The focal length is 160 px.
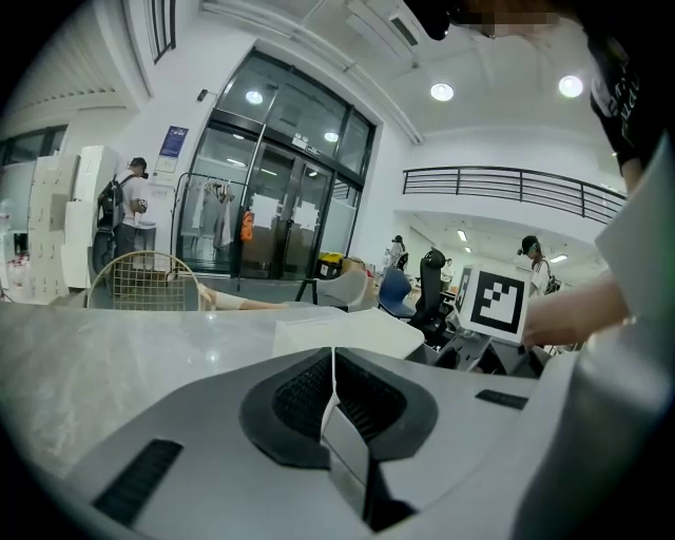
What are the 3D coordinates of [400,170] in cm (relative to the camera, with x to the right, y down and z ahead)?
(200.7, -304.0, 417.1)

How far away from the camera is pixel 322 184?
10.653 feet

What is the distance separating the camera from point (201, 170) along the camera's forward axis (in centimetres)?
185.3

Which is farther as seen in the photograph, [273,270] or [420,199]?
[420,199]

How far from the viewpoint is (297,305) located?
1.191m

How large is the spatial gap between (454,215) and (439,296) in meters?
3.269

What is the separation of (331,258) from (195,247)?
2.793 metres

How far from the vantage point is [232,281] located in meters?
2.562

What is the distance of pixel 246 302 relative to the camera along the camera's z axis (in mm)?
510

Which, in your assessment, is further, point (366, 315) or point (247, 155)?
point (247, 155)

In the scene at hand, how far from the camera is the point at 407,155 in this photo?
4.194m

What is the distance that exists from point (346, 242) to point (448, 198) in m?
2.954

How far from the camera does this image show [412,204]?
4130mm

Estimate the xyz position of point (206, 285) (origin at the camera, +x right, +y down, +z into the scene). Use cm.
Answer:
(-200.8, 23.8, 210.4)

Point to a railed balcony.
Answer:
[517,185]

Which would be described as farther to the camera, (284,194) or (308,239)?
(308,239)

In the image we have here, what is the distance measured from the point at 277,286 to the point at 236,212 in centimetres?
152.9

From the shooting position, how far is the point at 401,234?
16.507ft
